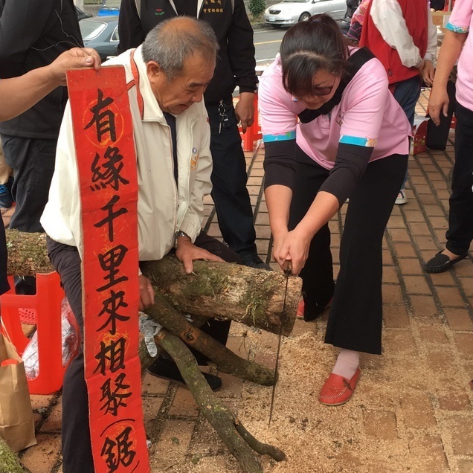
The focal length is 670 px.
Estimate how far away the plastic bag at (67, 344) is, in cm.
296.7
